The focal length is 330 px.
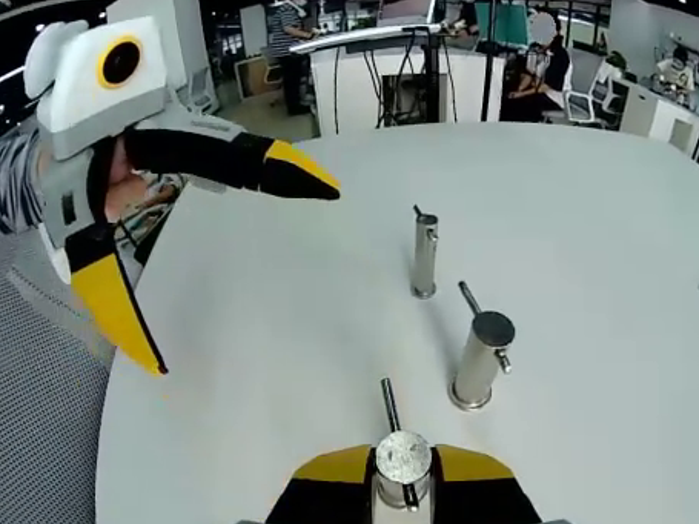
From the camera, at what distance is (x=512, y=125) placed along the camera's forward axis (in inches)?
19.85

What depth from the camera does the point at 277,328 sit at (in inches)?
8.77

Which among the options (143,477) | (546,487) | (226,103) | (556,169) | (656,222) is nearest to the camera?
(546,487)

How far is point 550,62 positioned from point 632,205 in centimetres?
217.3

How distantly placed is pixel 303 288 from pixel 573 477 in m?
0.224

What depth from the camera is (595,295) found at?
0.670 feet

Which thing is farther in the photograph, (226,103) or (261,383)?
(226,103)

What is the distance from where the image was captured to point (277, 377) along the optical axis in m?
0.193

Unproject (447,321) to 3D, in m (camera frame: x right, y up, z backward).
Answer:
(0.065, -0.039, -0.208)

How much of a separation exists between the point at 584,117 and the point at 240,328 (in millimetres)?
2714

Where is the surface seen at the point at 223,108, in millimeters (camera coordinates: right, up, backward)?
(-1890, 2302, -4190)

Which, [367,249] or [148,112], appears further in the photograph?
[367,249]

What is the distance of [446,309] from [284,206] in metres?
0.212

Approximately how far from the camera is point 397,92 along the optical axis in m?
2.285

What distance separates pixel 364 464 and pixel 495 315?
3.24 inches

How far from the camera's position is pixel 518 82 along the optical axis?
183.8 cm

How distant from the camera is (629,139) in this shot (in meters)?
0.508

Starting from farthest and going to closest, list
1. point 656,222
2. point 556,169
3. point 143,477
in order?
point 556,169 → point 656,222 → point 143,477

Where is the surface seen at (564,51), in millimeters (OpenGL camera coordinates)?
(1421, 1571, -1562)

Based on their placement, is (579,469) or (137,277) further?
(137,277)

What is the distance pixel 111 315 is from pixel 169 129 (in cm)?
10.5

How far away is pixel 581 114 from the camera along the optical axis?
1.825m

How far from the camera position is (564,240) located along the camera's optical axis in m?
0.257
